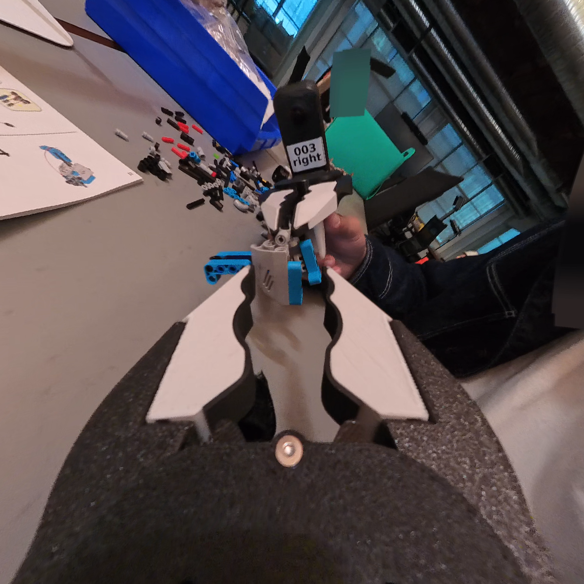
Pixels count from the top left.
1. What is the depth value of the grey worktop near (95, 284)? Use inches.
About 5.9in
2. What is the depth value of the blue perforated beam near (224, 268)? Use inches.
About 6.3in
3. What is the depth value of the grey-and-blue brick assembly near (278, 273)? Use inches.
About 5.9in
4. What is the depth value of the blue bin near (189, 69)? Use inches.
About 13.8in
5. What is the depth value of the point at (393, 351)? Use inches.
About 3.2in
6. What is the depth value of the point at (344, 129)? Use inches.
About 46.6in
